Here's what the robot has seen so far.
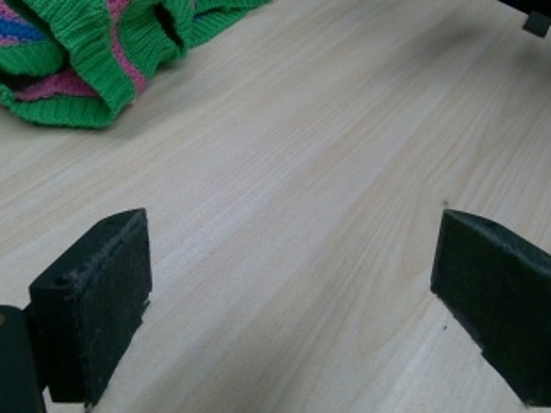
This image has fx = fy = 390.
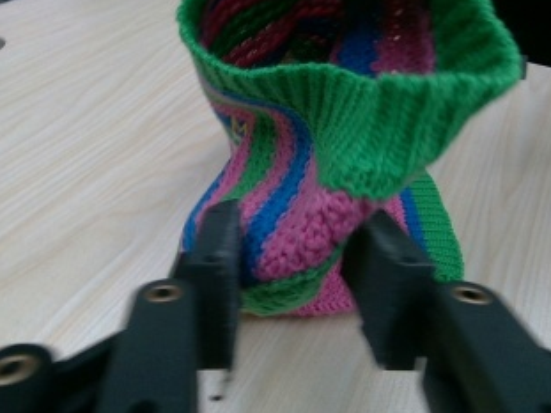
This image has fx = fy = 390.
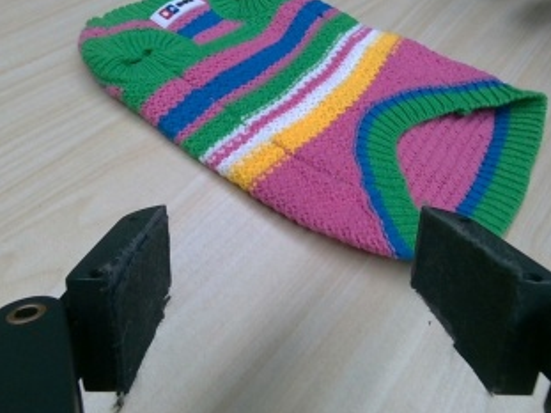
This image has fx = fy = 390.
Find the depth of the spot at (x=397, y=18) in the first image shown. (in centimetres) 32
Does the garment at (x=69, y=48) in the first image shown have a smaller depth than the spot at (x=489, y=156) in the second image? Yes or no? yes
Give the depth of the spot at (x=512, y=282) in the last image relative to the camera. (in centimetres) 7
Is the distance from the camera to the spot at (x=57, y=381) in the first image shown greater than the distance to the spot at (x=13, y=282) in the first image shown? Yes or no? no
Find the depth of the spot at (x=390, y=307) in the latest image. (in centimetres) 16
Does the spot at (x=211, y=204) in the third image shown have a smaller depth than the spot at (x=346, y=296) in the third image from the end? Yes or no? no
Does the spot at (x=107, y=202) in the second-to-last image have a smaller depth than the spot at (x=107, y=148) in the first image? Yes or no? no
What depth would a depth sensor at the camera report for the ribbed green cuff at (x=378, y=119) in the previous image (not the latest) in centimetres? 7
